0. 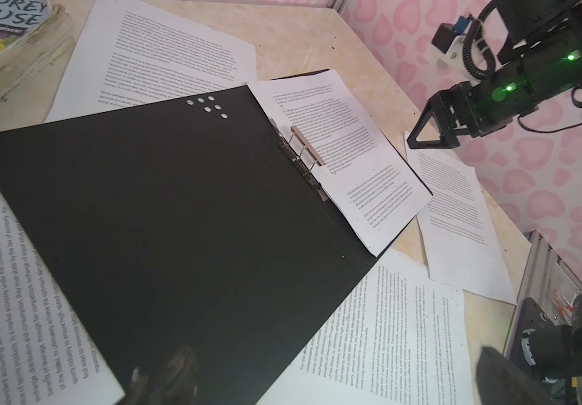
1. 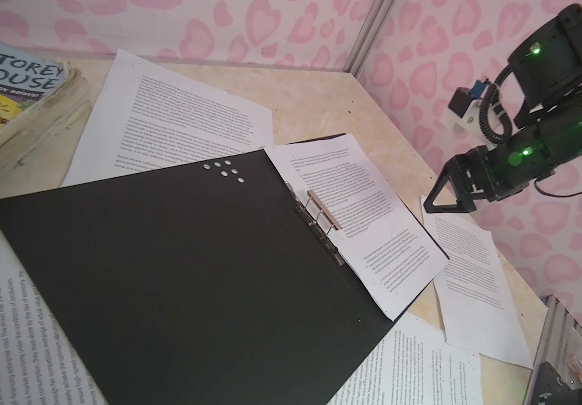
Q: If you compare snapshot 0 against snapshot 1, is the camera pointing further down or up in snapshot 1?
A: Up
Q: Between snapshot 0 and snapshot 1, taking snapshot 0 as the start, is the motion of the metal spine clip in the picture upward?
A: No
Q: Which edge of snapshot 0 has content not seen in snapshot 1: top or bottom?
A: Bottom
